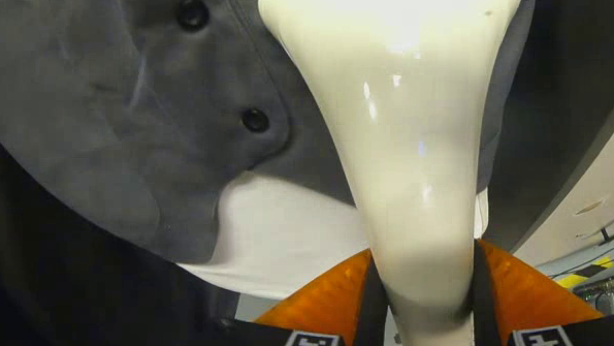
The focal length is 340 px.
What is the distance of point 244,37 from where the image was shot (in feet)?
0.50

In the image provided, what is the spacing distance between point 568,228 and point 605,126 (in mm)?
334

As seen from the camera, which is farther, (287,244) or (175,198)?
(287,244)

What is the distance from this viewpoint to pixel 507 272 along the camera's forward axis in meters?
0.10

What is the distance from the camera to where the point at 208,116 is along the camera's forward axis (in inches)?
7.54

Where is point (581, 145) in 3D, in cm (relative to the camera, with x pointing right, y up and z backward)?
(17.8, 1.4, -16.9)

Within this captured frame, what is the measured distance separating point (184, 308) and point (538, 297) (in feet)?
3.44

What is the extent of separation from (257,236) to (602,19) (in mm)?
302

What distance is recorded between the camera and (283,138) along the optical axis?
0.663ft

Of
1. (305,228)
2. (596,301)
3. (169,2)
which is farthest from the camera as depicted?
(596,301)

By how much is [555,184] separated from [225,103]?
0.853 ft

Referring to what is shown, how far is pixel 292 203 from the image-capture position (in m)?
0.26

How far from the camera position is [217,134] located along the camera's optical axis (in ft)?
0.66

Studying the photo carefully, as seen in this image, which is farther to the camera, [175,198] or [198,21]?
[175,198]

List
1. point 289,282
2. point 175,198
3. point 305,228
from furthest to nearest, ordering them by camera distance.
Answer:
point 289,282
point 305,228
point 175,198

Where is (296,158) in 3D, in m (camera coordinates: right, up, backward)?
(-0.007, 0.010, -0.215)

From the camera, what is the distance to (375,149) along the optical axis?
0.359ft

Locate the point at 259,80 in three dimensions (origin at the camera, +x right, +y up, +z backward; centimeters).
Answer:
(-2.7, 5.3, -17.1)

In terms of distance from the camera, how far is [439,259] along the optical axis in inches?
4.33

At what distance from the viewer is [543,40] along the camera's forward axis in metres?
0.15

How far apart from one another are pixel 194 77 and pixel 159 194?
108mm

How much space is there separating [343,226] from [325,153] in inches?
4.00
